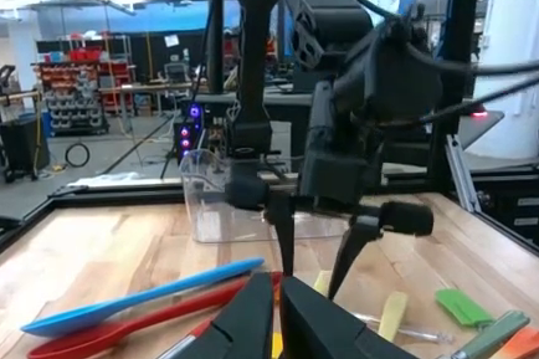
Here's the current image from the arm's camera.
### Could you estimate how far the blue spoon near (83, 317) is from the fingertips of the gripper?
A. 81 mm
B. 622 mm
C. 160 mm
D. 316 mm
D. 316 mm

